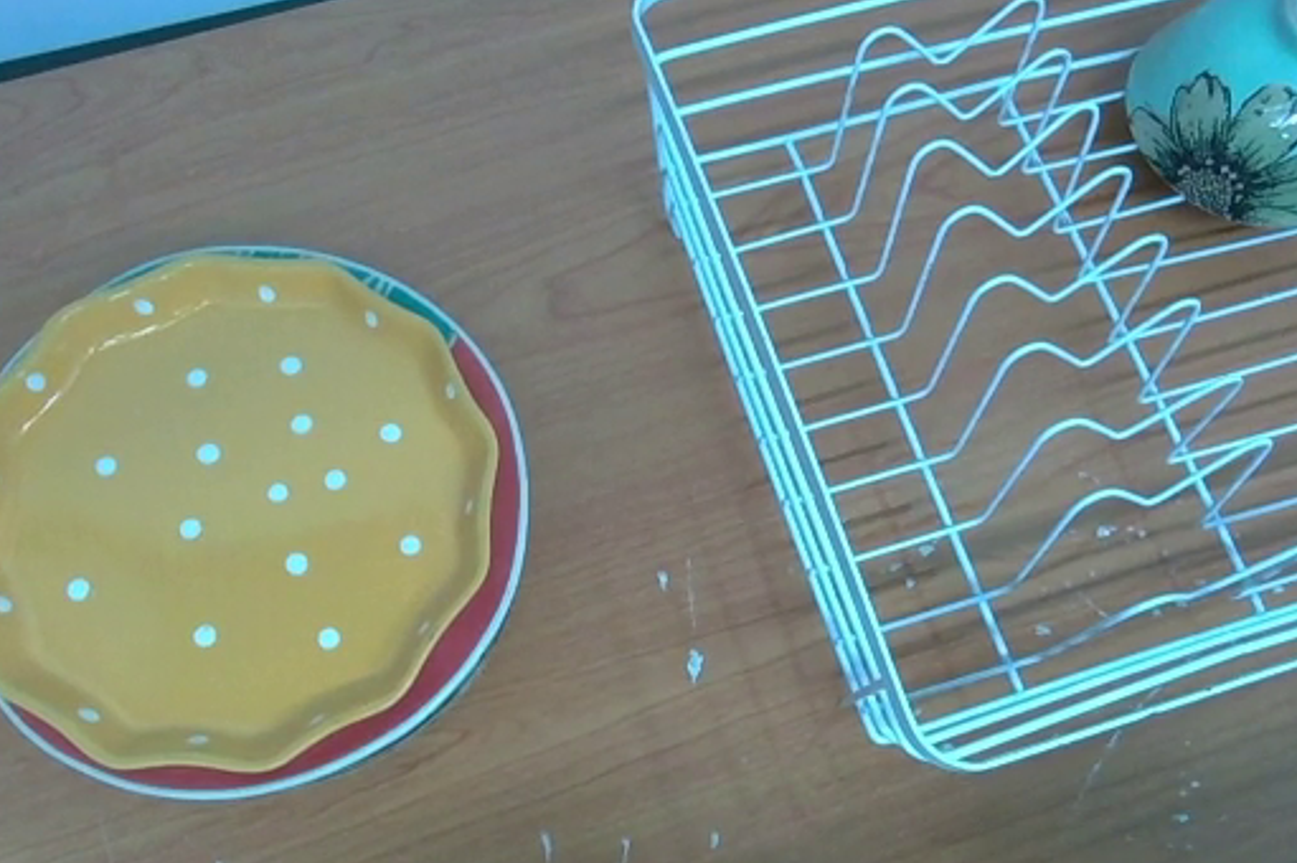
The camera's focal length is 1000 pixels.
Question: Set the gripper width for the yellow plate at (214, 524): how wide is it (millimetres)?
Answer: 189 mm

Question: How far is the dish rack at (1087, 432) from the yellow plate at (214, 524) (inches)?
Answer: 14.7 in

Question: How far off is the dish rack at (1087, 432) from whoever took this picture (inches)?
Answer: 17.6 in

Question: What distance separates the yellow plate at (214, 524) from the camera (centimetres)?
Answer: 36.4 cm

